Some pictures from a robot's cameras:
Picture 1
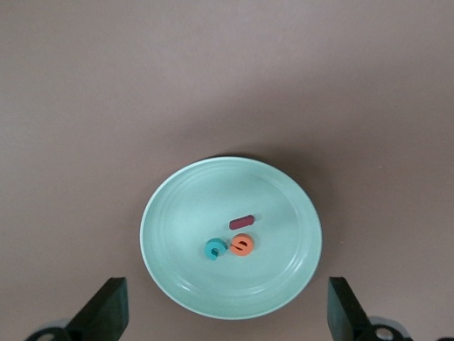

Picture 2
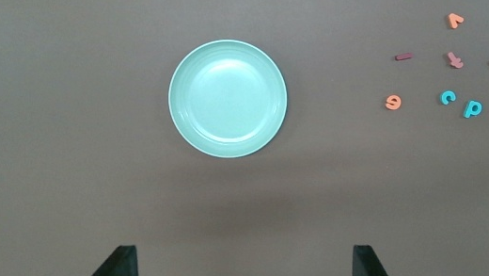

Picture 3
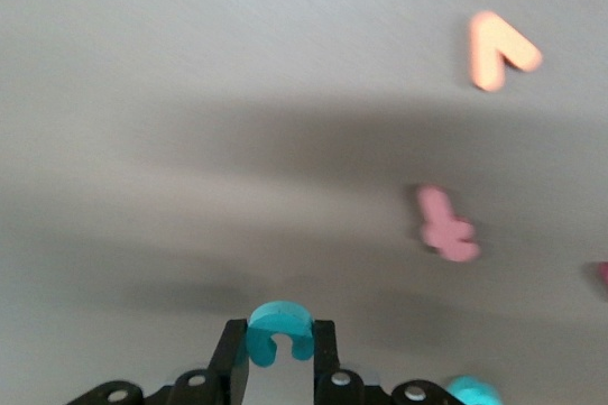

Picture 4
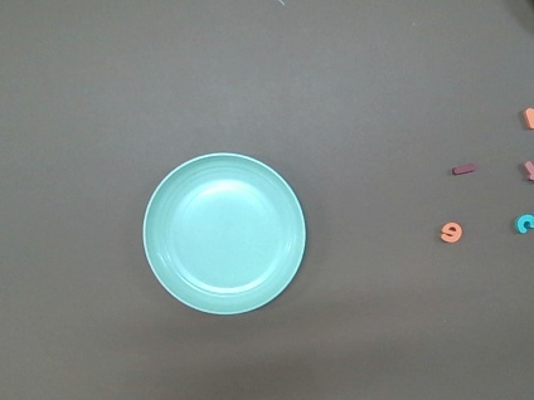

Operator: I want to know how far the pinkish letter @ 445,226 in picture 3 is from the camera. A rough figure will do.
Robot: approximately 17 cm
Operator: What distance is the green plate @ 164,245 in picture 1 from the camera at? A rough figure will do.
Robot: approximately 38 cm
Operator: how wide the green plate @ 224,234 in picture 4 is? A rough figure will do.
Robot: approximately 20 cm
